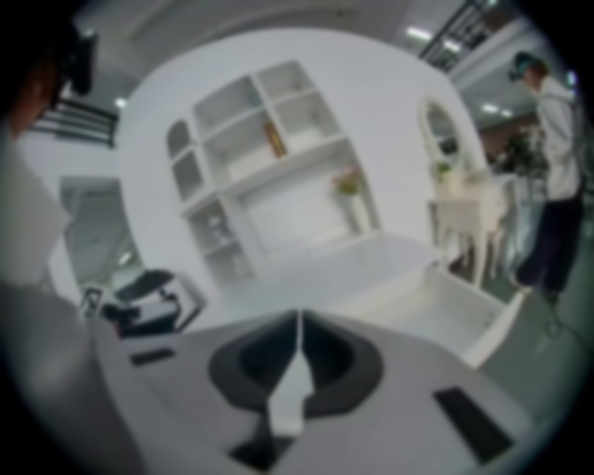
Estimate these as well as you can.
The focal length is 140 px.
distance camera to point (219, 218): 70.1 cm
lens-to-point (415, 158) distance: 76.8 cm
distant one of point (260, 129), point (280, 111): point (260, 129)
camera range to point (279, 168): 69.0 cm
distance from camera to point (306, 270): 61.7 cm
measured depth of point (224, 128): 56.3 cm
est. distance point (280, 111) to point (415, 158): 98.2 cm
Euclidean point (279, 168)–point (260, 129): 32.2 cm
